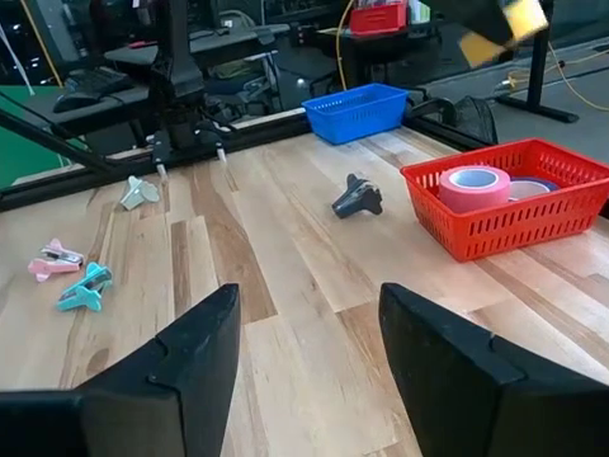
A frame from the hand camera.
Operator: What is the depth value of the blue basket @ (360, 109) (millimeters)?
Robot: 669 mm
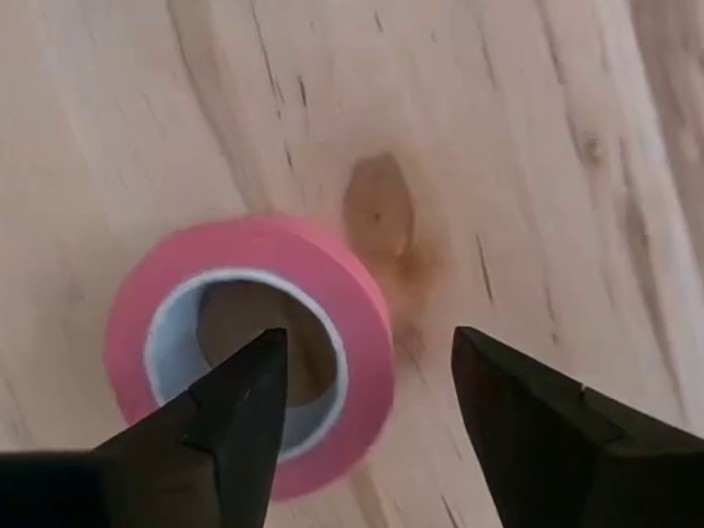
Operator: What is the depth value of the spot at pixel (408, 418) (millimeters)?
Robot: 121 mm
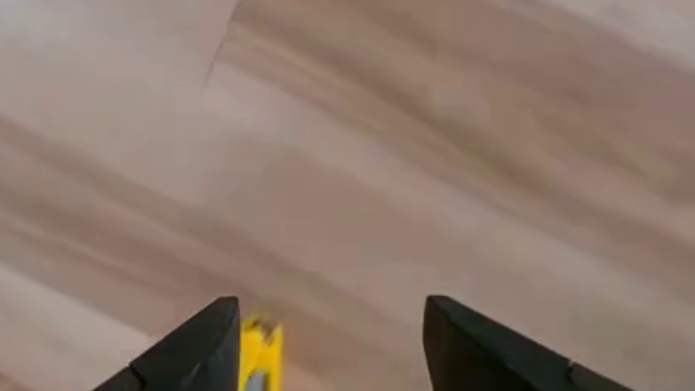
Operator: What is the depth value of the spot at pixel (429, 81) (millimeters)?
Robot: 171 mm
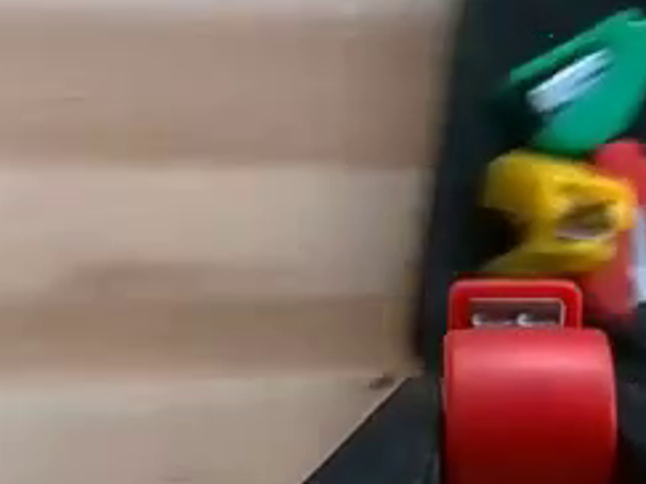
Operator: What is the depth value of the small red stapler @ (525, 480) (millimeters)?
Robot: 83 mm
